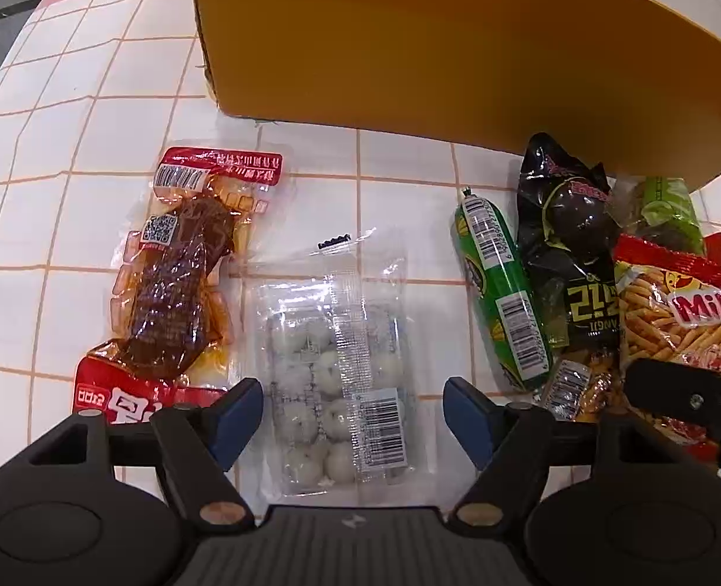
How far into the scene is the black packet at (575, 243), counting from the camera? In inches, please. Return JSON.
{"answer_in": 6.9}
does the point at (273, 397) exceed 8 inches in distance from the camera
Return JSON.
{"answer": false}
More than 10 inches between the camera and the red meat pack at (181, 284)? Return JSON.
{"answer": false}
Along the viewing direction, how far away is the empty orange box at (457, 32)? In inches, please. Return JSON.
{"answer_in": 5.5}
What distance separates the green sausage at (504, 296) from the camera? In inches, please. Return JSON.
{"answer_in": 6.6}
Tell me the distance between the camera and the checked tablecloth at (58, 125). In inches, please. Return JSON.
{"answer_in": 7.3}
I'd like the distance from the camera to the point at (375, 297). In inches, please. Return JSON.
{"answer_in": 7.2}
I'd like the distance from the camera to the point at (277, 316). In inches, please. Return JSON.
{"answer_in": 6.9}
